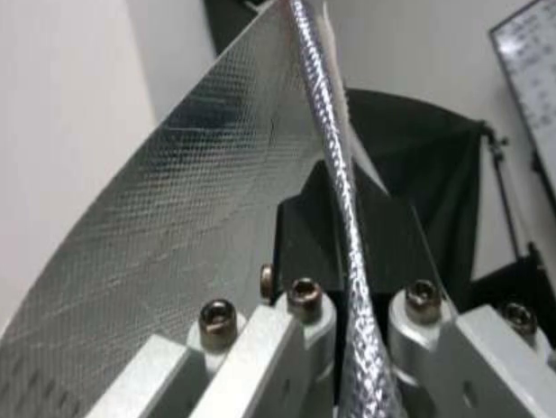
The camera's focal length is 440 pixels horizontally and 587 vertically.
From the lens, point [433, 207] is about 1236 millimetres away.
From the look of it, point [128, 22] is 1008 millimetres from the camera.
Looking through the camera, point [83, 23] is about 1077 millimetres away.
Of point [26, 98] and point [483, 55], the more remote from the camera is point [483, 55].
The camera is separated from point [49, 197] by 1144 millimetres.
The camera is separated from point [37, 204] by 1164 millimetres.
